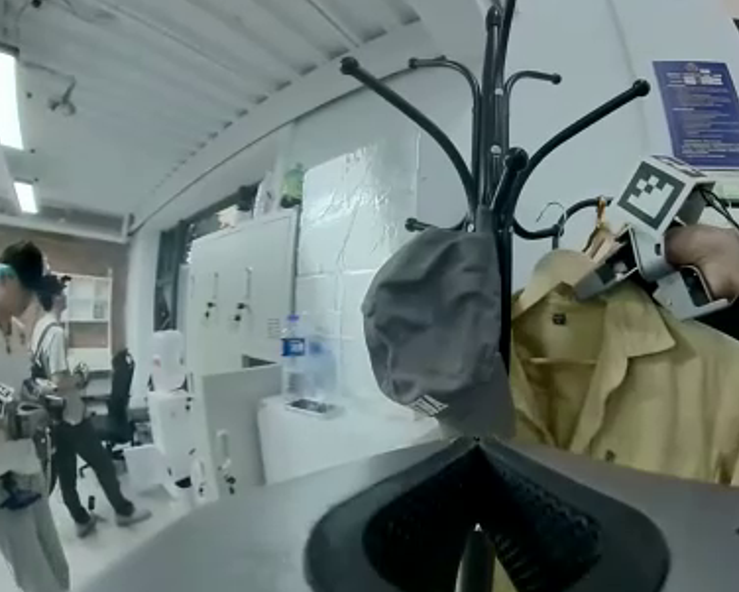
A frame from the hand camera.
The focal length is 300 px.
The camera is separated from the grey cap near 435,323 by 29.7 cm.
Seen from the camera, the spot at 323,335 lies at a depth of 83.6 cm.
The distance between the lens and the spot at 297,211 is 93.9 cm.
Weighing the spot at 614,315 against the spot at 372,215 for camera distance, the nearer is the spot at 614,315.
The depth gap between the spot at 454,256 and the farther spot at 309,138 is 142.5 cm.
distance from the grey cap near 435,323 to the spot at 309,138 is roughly 177.8 cm
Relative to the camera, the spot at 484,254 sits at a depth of 29.3 cm.
